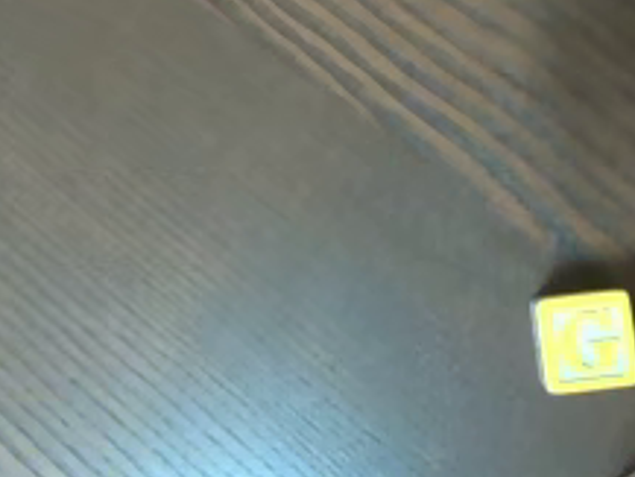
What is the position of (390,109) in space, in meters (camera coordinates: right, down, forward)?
(0.027, -0.048, 0.348)

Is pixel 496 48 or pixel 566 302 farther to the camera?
pixel 496 48

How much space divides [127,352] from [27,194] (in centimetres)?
7.1

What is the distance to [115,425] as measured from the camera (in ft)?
1.173

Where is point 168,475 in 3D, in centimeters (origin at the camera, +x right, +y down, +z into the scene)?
(-5.2, 8.3, 35.4)

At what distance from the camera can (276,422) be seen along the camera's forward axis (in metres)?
0.349

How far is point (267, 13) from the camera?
0.357m

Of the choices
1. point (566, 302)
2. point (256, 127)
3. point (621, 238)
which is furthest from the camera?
point (256, 127)

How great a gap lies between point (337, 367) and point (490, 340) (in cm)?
5.5

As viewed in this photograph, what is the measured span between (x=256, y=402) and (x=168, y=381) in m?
0.033

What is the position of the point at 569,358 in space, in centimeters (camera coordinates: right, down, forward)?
(8.1, 3.8, 30.5)

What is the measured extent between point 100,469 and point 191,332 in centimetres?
5.8

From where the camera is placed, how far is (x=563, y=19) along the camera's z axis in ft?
1.116

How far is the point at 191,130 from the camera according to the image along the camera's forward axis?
0.359 metres

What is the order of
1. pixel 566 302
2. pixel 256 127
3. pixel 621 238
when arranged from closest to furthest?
1. pixel 566 302
2. pixel 621 238
3. pixel 256 127

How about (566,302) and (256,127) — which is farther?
(256,127)

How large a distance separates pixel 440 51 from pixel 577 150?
0.205 feet

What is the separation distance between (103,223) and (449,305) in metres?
0.131

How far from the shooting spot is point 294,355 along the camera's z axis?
1.145 feet

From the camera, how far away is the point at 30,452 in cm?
36.2

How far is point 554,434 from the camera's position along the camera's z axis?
334mm

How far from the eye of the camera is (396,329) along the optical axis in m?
0.344
